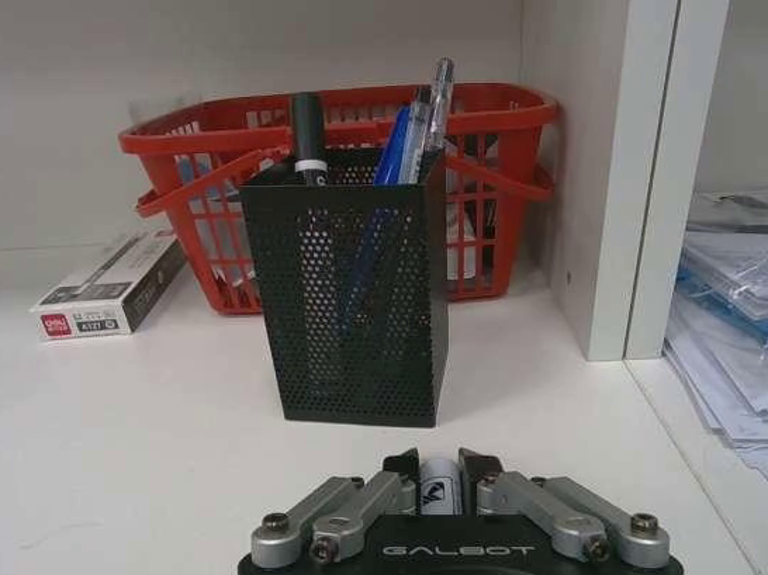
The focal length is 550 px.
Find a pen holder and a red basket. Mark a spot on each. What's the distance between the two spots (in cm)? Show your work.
Pen holder: pixel (349, 252), depth: about 21.2 cm
Red basket: pixel (199, 151), depth: about 28.3 cm
Difference across the image: about 10.7 cm
Depth difference = 28.3 - 21.2 = 7.1 cm
Straight-line distance = sqrt(difference across the image^2 + depth difference^2) = sqrt(10.7^2 + 7.1^2) = 12.8 cm
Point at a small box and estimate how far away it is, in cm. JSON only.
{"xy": [107, 295], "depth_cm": 34.3}
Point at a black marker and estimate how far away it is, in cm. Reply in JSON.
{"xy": [308, 123], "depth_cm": 25.0}
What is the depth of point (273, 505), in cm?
21.4
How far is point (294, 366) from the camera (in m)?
0.245
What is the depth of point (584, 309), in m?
0.290
